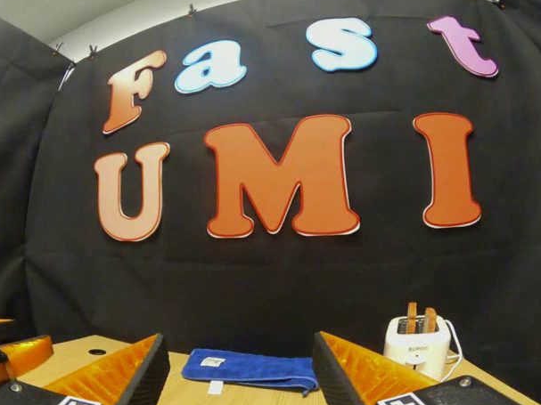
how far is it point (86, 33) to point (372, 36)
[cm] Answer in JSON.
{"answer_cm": 156.5}
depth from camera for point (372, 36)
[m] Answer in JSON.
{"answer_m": 0.659}
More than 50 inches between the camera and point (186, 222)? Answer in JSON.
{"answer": false}
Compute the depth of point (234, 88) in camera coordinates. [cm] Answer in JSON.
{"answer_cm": 70.2}
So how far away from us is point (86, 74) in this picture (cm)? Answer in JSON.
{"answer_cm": 90.7}
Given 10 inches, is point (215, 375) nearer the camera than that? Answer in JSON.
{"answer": false}
